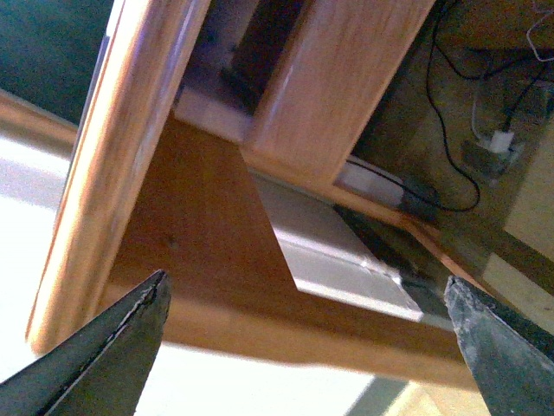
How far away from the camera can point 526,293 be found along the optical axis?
63.2 cm

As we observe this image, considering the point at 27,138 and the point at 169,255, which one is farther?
the point at 27,138

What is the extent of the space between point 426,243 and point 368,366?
55.4cm

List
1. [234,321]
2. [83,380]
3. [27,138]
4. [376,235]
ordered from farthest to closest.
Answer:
[376,235] > [27,138] > [234,321] > [83,380]

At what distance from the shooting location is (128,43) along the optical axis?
117mm

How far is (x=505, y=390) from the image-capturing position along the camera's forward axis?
0.08 m

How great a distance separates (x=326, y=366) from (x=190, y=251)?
0.13 meters

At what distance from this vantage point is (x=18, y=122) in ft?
1.49

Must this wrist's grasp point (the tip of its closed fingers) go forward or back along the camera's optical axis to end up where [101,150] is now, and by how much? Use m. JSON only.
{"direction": "forward", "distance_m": 0.028}

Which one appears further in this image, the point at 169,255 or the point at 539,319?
the point at 539,319

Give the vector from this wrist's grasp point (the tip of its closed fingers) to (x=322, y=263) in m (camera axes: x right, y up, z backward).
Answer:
(0.077, -0.074, -0.548)

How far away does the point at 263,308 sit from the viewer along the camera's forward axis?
0.723 feet

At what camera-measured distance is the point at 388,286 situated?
0.70 m

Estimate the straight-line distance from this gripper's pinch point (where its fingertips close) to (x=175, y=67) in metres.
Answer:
0.09

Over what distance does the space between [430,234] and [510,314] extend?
0.78 metres

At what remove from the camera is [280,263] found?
284 mm

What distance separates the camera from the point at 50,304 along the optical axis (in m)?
0.15

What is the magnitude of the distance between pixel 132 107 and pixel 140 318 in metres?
0.08

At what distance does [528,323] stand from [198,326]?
167mm

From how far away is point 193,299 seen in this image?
0.20 metres

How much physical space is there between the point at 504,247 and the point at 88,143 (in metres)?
0.78

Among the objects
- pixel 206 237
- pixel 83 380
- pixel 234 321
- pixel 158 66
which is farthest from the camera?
pixel 206 237

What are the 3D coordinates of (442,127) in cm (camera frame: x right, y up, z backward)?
(44.6, 22.8, -92.2)

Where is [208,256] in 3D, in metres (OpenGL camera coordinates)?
(-0.047, -0.030, -0.240)

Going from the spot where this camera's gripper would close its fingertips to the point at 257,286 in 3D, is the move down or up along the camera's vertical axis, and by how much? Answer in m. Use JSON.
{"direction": "down", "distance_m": 0.029}

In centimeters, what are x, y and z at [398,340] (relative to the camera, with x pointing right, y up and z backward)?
(9.6, -10.0, -27.0)

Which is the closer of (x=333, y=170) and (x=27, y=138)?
(x=333, y=170)
